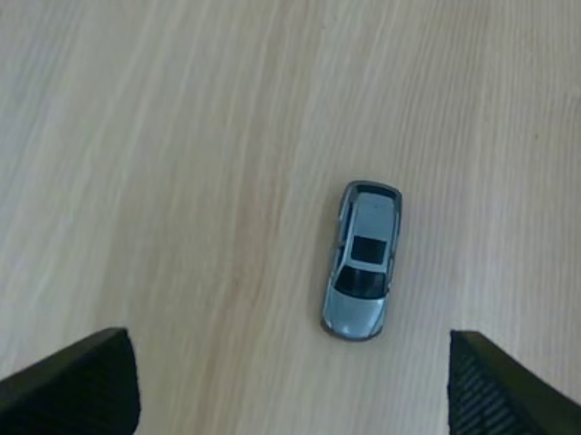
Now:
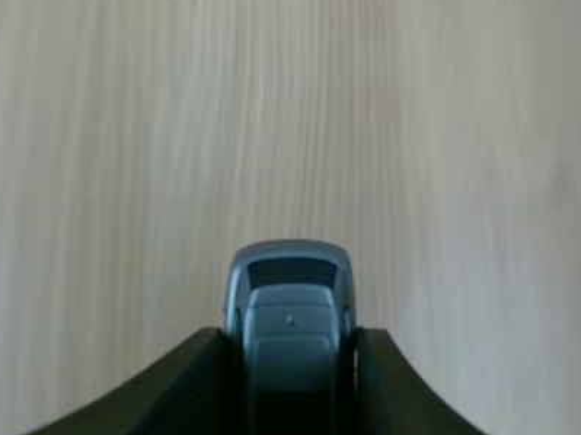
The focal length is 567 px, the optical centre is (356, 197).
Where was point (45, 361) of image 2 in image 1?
[243, 111]
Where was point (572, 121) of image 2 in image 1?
out of view
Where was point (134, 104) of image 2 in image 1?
out of view
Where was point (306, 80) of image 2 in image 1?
out of view
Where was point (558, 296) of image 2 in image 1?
[568, 164]
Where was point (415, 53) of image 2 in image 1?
out of view
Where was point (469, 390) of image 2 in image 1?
[498, 204]
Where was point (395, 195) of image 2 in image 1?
[475, 73]
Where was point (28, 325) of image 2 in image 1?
[236, 87]
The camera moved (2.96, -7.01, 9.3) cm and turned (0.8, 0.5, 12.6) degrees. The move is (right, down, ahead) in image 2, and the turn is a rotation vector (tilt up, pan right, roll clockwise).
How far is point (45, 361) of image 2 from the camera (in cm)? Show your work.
Same point in image 1: (243, 111)
Lens distortion: small
Corrected for the turn = (243, 111) rotated by (-0.8, -0.5, -12.6) degrees = (223, 146)
Shift in y = 146 - 361 = -215 px
Pixels from centre = 146 - 197 = -51 px
Depth = (focal length · move down - pixels from centre · move ahead) / shift = (567 · (-7.01) - (-51) · 9.3) / (-215) = (-3974.67 - (-474.3)) / (-215) = -3500.37 / (-215) = 16.3 cm
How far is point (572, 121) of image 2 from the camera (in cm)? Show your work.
Same point in image 1: out of view, so can't triangulate
Depth by eye ≈ 21.7 cm
